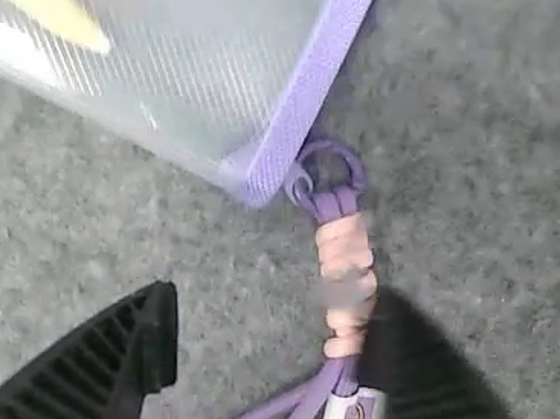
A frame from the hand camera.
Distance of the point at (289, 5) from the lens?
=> Measured from the camera, the point at (289, 5) is 19.5 cm away.
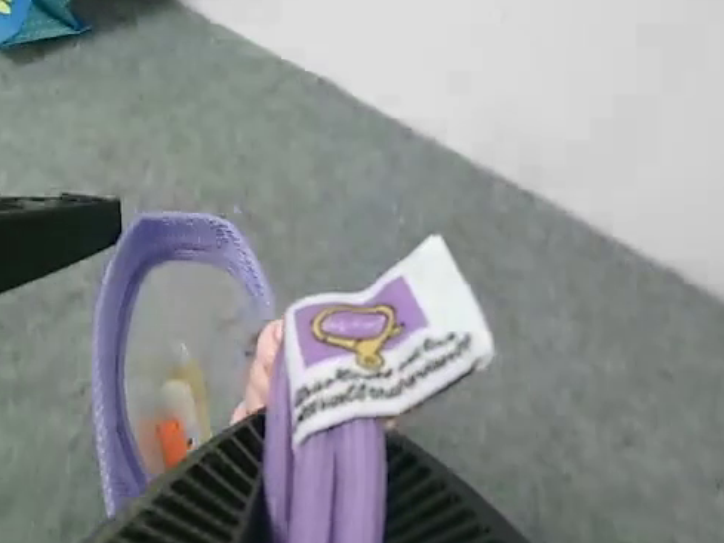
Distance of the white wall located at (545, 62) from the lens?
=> Measured from the camera, the white wall located at (545, 62) is 45.5 cm away.
